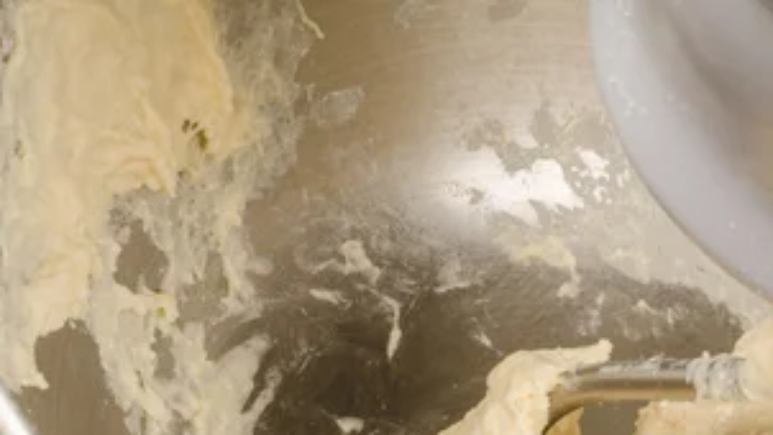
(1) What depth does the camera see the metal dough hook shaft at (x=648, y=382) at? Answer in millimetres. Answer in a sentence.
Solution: In this image, the depth of the metal dough hook shaft at (x=648, y=382) is roughly 441 millimeters.
